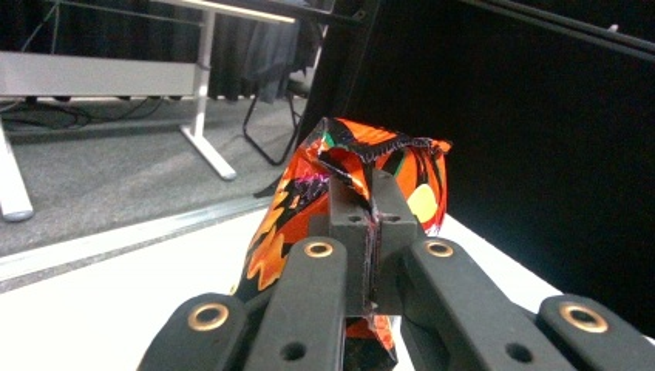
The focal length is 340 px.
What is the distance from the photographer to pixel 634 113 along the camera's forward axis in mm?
921

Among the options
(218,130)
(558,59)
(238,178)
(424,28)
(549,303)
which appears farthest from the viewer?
(218,130)

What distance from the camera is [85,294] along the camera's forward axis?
28.2 cm

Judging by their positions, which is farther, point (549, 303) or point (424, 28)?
point (424, 28)

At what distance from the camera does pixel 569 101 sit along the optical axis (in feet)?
3.32

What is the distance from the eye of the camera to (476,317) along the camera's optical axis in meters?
0.06

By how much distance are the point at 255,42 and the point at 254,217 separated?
4.363ft

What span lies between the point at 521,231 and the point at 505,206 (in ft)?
0.33

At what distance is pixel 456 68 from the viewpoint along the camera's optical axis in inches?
47.98

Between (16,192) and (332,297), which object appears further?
(16,192)

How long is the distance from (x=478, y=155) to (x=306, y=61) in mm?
873

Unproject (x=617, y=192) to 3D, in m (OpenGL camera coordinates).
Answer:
(0.852, -0.019, -0.979)

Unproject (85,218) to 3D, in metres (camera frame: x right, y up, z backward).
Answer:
(-0.832, -0.113, -1.144)

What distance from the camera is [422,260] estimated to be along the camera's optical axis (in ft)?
0.23

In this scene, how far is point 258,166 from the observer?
170.4cm

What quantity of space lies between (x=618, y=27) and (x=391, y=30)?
69.6 centimetres

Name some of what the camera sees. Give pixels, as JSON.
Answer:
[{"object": "chip bag", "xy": [371, 166]}]

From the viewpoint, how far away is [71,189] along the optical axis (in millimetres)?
1238
